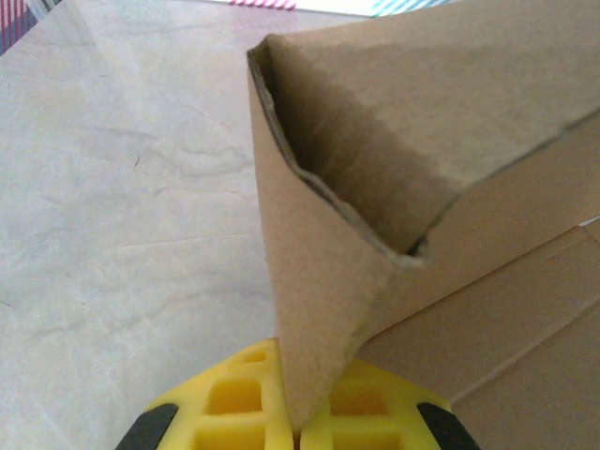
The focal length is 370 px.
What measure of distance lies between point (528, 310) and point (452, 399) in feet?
0.212

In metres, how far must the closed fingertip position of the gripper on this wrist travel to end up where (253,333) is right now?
0.148

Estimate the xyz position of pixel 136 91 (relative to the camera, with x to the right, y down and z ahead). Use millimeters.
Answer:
(-159, -135, 367)

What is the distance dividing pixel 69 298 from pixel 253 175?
6.31 inches

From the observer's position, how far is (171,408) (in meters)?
0.062

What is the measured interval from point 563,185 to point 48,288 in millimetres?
316

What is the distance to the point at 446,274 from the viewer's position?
164mm

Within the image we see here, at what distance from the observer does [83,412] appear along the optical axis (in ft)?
0.700

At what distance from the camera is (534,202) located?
0.164 metres

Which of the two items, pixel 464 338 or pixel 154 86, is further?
pixel 154 86

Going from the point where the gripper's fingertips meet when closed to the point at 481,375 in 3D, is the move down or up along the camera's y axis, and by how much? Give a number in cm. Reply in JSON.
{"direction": "down", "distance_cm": 3.1}

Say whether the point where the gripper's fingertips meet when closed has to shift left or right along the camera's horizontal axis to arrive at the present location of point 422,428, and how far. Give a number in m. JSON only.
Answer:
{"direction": "right", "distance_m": 0.019}

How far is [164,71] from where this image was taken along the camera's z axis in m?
0.382

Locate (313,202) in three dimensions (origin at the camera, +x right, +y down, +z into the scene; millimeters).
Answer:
(3, -3, 54)

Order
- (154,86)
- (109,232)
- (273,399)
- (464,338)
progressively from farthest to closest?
(154,86), (109,232), (464,338), (273,399)

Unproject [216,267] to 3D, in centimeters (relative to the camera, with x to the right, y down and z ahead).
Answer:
(-5.5, 2.9, 26.0)

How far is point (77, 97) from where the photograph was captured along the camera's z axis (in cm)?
36.5

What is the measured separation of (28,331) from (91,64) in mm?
292

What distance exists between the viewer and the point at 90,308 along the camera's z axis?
0.247m

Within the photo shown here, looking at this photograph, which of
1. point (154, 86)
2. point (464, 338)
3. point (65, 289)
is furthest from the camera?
point (154, 86)

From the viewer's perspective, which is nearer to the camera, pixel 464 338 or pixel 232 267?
pixel 464 338

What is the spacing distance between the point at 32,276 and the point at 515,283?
1.021ft

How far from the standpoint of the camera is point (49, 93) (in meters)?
0.370

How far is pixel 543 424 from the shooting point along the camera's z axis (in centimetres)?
15.5

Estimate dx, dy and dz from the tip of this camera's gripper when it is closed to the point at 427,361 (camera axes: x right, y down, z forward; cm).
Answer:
(5.8, 2.5, 7.0)

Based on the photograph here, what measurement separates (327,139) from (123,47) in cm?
43.7

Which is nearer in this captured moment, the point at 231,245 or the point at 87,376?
the point at 87,376
